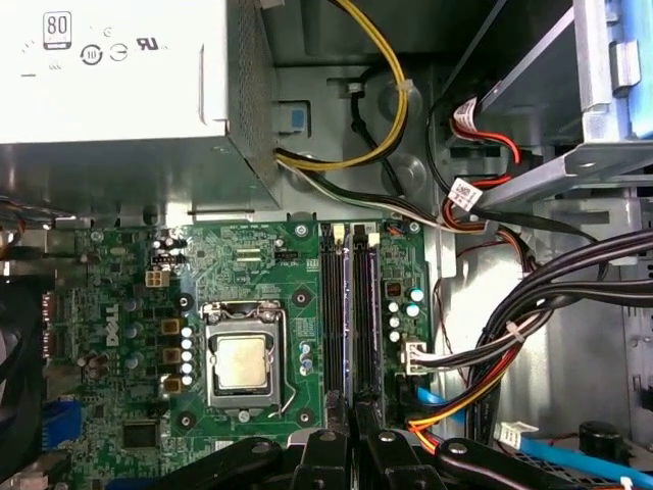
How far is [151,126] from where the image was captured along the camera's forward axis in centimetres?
12.0

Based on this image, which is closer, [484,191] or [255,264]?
[484,191]

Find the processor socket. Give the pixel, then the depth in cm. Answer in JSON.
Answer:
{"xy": [242, 364], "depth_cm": 25.1}

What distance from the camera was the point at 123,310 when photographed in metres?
0.258

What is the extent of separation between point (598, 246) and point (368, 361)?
0.139 m

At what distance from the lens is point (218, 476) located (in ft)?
0.289

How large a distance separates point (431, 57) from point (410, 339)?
0.605ft

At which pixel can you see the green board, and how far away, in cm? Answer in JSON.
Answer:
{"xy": [255, 265], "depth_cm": 26.0}

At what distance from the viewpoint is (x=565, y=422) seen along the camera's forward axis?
0.896ft

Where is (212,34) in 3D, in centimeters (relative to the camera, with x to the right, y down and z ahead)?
(-3.4, -6.5, 12.1)

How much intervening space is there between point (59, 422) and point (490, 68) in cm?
30.7

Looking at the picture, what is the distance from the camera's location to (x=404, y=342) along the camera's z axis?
0.241 meters

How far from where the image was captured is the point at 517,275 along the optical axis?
276 millimetres

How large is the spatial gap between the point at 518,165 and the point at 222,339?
0.191m

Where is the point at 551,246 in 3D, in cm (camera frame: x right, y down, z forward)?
(12.3, -0.2, 21.8)

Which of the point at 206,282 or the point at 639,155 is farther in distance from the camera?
the point at 206,282

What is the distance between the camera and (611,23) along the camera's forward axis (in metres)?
0.119

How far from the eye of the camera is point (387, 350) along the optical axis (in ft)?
0.836

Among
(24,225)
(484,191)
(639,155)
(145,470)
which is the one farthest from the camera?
(145,470)
